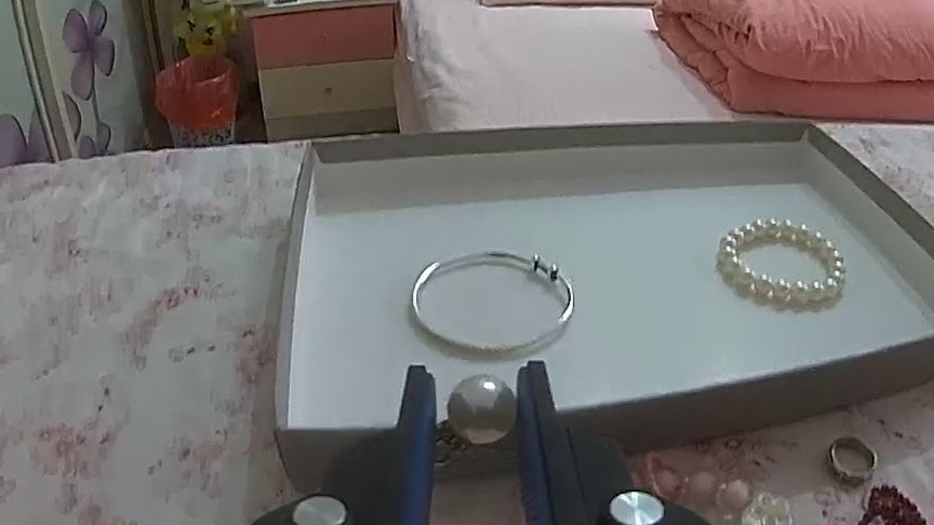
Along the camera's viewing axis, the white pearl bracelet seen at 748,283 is 30.6cm out.
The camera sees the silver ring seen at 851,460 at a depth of 22.0cm.
